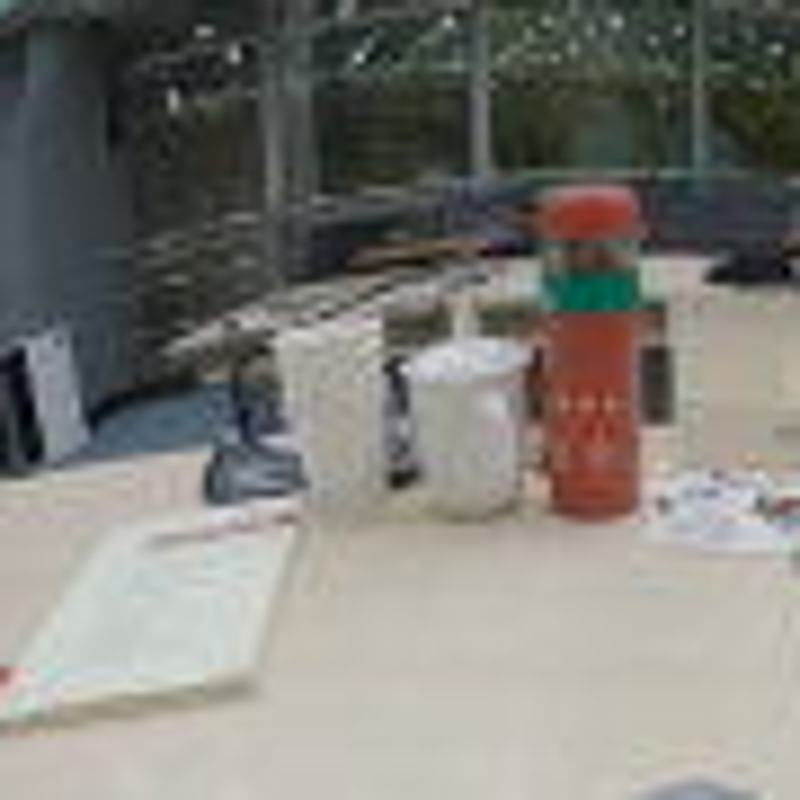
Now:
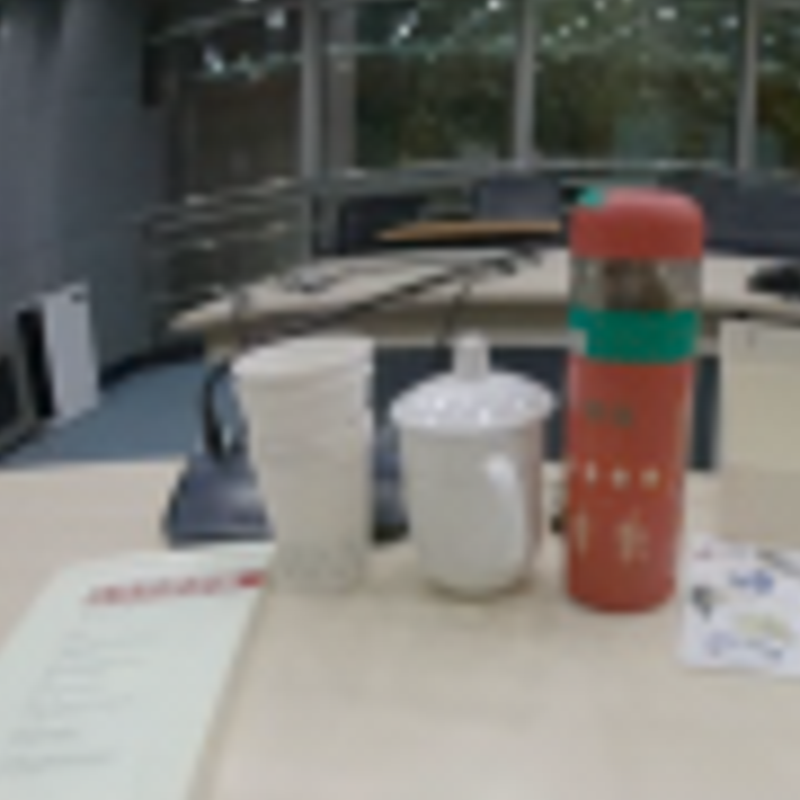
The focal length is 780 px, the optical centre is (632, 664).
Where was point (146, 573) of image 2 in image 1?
[194, 523]
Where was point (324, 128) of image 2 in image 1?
[287, 159]
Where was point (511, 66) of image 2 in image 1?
[466, 86]
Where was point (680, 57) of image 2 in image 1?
[630, 67]
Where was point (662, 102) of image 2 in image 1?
[616, 111]
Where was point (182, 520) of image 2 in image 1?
[217, 485]
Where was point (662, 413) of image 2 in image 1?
[618, 352]
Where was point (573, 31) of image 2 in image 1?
[524, 47]
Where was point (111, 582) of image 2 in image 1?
[163, 531]
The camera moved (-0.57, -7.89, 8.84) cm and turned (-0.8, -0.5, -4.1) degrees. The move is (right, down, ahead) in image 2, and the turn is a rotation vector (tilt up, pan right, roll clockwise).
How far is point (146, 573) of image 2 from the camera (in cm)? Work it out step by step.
In image 1: (194, 523)
Lens distortion: too large to triangulate
Estimated depth ~ 43.5 cm
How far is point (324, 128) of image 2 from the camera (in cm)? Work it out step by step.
In image 1: (287, 159)
Lens distortion: too large to triangulate
Estimated depth ~ 378.4 cm
